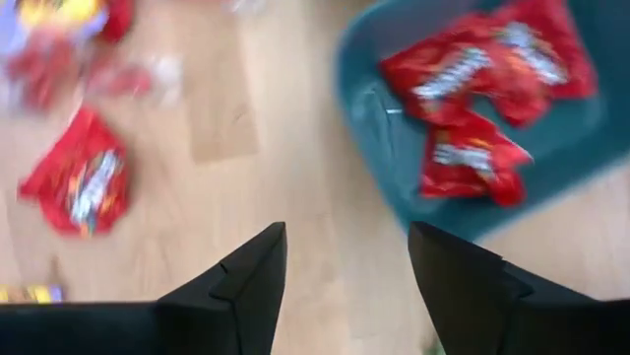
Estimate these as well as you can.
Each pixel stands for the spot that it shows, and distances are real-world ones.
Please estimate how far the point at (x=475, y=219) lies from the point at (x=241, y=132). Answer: ~17.4 centimetres
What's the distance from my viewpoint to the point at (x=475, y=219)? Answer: ~21.5 centimetres
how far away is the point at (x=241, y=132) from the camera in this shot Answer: ~23.2 centimetres
